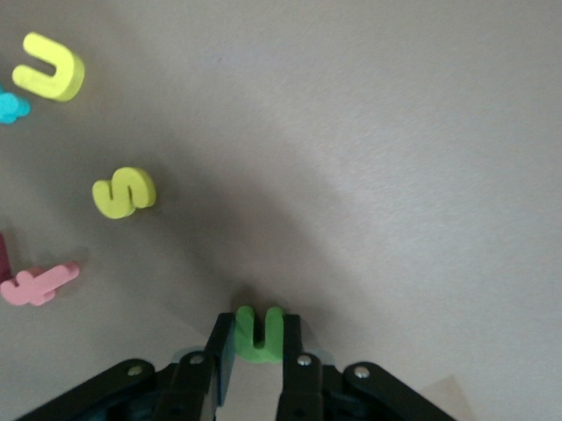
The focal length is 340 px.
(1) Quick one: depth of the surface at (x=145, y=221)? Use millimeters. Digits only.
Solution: 158
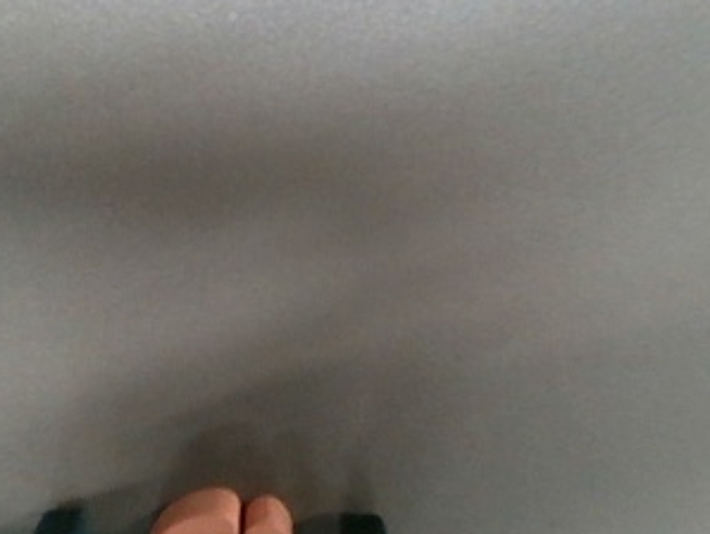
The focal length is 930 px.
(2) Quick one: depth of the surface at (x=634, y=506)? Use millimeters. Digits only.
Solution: 162
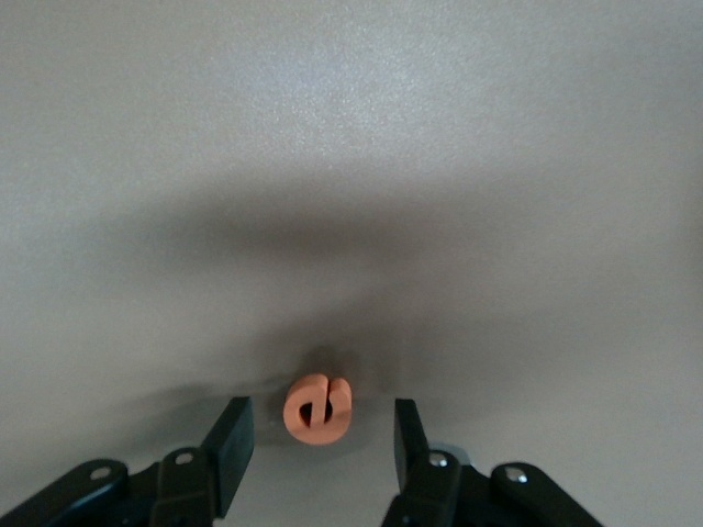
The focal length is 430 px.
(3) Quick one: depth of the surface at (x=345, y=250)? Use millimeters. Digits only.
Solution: 151
